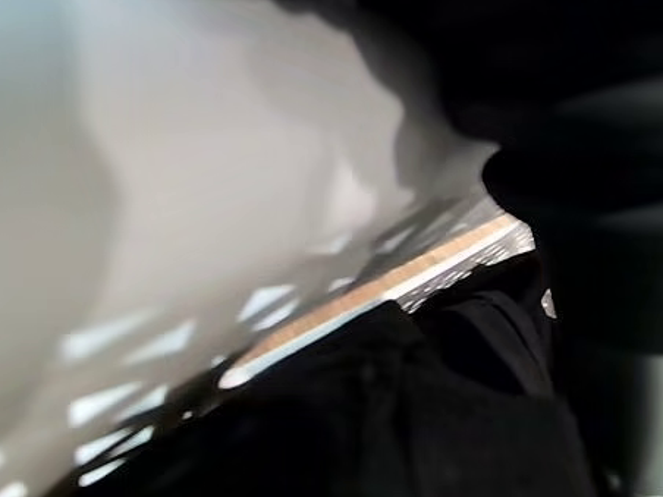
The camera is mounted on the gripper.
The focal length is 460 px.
Is it more than 40 millimeters from the camera to the surface at (383, 466)? Yes or no?
yes
Based on this photo, what's the distance between the surface at (203, 241) and the surface at (299, 223), in mm? Digits only.
17
distance from the surface at (383, 466) to the surface at (654, 204), in mm? Digits only.
57
How far off is the surface at (34, 307) from whoever took this picture, in mm? Digits only.
60
Am I right that the surface at (654, 204) is closer to the camera than the surface at (232, 324), or not? Yes or no?
yes
Please report the distance between the lens and the surface at (299, 223). (in mm) Digits only.
80
Give me the range from the camera to the surface at (203, 241). (in mm) Digits only.
69
